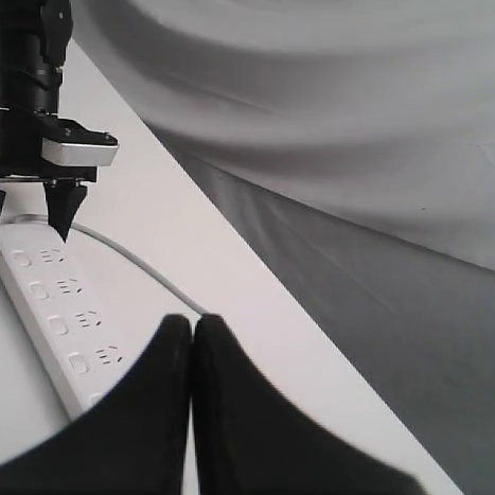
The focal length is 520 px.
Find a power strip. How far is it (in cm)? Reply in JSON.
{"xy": [65, 320], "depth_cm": 47.4}
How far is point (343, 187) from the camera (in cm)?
114.6
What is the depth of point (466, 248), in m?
0.998
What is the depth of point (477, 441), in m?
1.025
